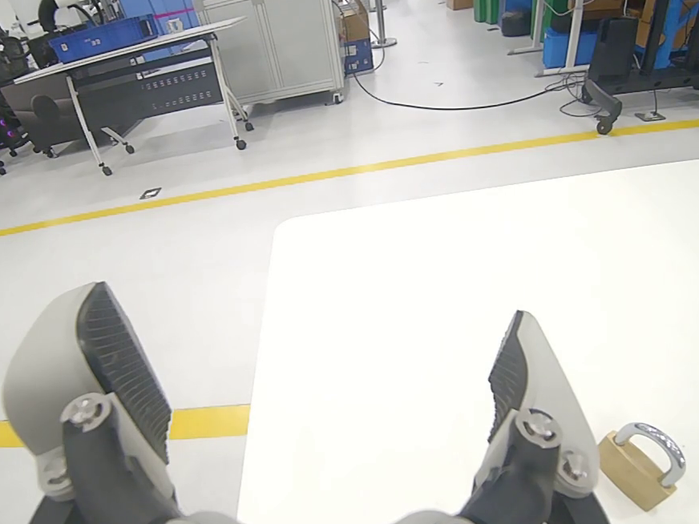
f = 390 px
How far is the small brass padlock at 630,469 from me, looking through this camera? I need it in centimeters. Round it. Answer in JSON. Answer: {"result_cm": 23}
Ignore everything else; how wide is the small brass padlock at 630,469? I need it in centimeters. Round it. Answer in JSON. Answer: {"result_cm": 5}
